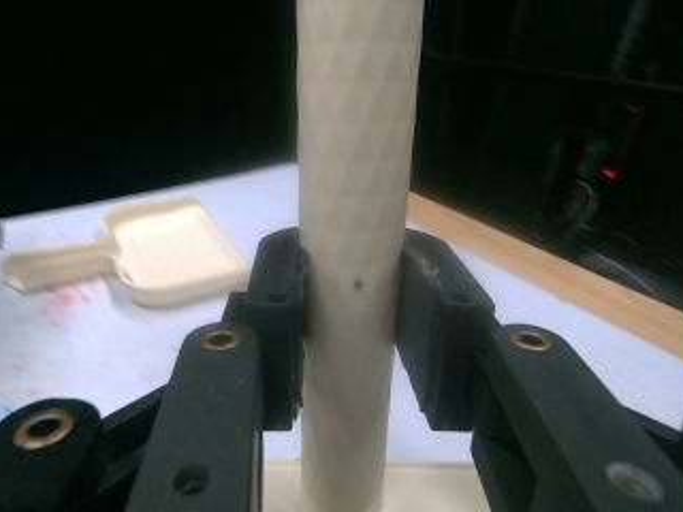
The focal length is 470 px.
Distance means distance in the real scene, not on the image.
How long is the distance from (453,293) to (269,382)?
3.5 centimetres

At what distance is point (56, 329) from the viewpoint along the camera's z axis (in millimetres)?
311

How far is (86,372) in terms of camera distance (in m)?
0.276

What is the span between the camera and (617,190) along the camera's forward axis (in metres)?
1.787

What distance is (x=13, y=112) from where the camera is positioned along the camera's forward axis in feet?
2.525

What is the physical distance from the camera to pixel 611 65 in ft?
5.550

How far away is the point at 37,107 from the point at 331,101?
3.034 ft

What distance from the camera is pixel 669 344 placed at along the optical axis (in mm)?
356

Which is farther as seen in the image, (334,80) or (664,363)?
(664,363)

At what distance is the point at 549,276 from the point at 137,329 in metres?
0.356

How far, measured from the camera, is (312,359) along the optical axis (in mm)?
100

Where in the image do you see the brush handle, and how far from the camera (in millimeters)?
(357,214), 87 millimeters

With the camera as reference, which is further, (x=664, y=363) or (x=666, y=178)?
(x=666, y=178)

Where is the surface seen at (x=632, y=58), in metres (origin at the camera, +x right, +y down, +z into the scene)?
(1.003, -0.683, 1.661)

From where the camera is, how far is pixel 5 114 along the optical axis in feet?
2.506

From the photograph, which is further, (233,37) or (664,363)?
(233,37)

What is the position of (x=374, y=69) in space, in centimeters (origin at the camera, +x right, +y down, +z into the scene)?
(0.5, -3.2, 7.9)
